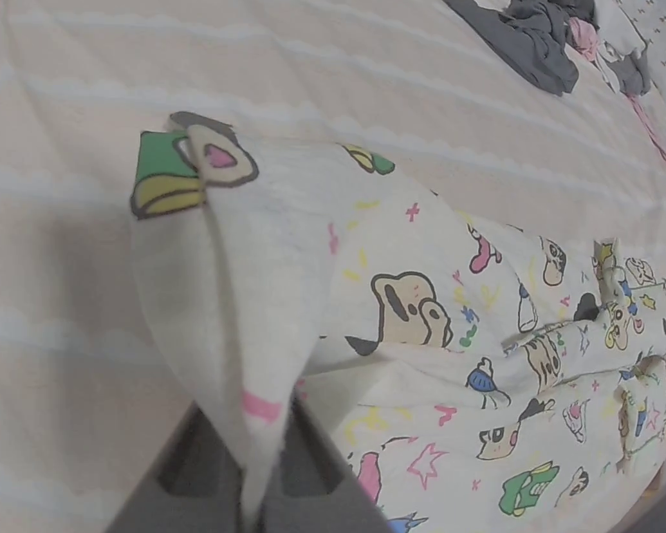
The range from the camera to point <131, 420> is 13.3 centimeters.
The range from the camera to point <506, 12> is 41.6 centimeters.
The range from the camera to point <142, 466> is 12.9 centimeters.
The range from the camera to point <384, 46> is 27.1 centimeters.
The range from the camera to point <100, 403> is 12.8 centimeters.
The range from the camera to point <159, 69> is 17.4 centimeters.
